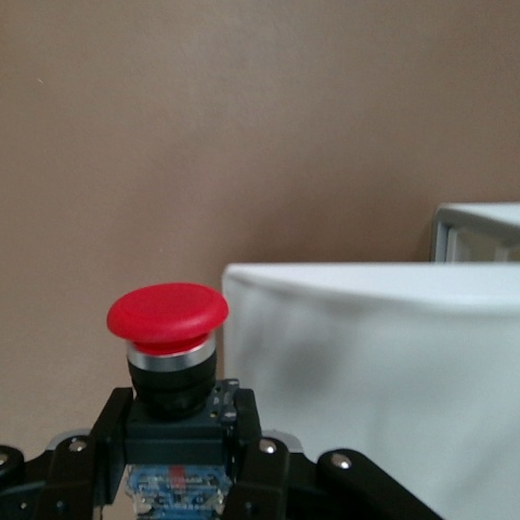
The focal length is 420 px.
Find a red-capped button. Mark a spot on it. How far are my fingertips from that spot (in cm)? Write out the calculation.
Where the fingertips would meet: pixel (185, 414), depth ≈ 16.4 cm
Red-capped button: pixel (168, 319), depth ≈ 12.6 cm
Ahead = object depth - fingertip depth = 12.6 - 16.4 = -3.8 cm
Right of the fingertips ≈ -0.3 cm
Down from the fingertips ≈ -4.3 cm
Straight-line distance = √(ahead² + right² + down²) = √((-3.8)² + (-0.3)² + (-4.3)²) = 5.7 cm
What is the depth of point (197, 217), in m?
0.352
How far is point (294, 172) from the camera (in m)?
0.336
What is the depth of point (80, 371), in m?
0.399
